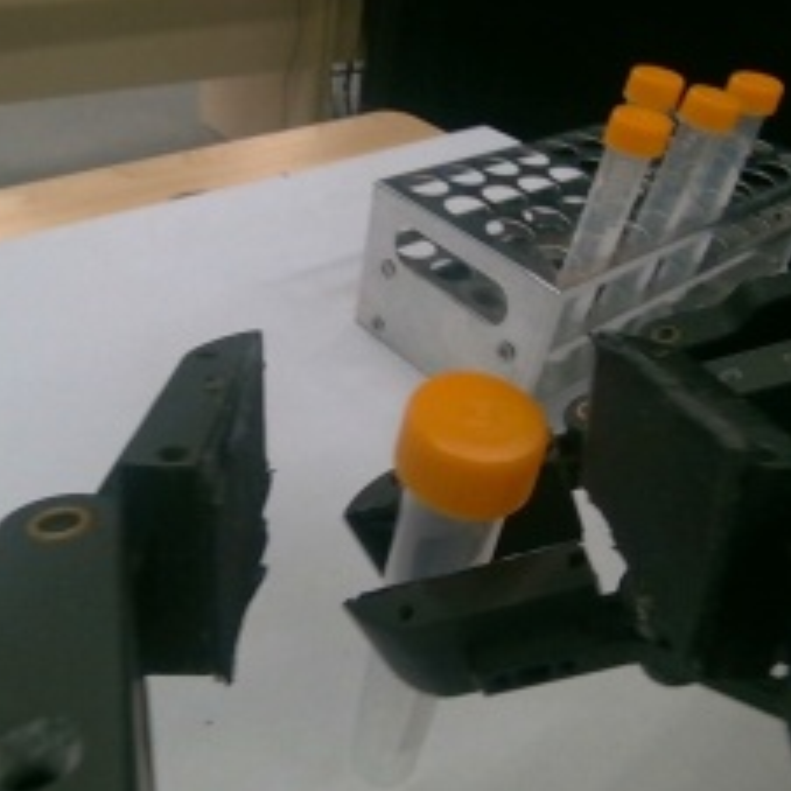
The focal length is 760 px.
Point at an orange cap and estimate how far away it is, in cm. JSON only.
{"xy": [470, 442], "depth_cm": 11.1}
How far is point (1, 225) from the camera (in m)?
0.447
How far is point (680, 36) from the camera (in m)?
1.002
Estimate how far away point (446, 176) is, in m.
0.337
